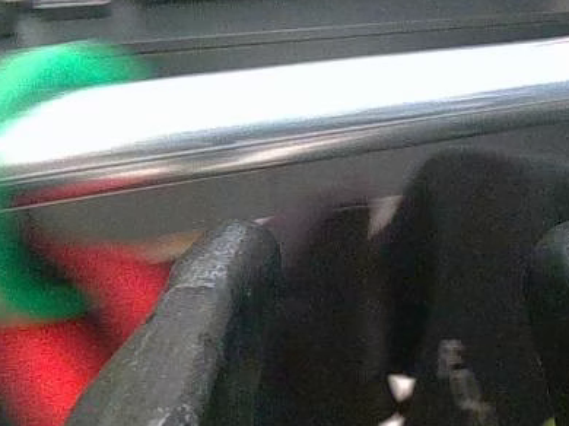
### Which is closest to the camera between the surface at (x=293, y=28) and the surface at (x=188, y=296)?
the surface at (x=188, y=296)

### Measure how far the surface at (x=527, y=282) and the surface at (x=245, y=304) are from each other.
1.8in

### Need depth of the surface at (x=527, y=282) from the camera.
3.6in

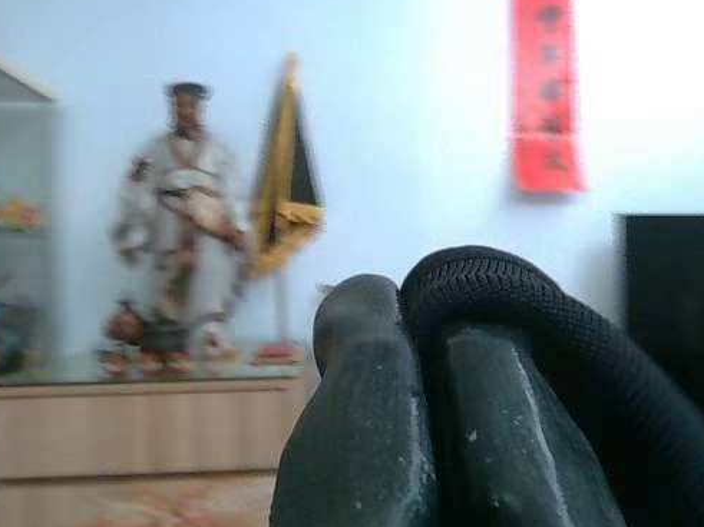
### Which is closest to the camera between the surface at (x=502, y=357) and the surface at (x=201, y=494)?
the surface at (x=502, y=357)

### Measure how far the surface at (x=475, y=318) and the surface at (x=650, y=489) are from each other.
1.4in

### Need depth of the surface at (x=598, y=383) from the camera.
3.1in

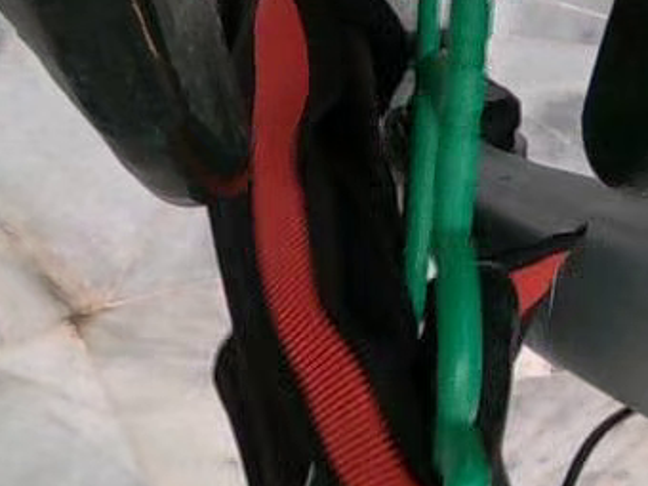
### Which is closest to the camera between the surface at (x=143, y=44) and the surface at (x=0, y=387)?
the surface at (x=143, y=44)

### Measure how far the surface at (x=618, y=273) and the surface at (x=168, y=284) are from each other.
28.4in

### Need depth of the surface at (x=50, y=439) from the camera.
41.0in

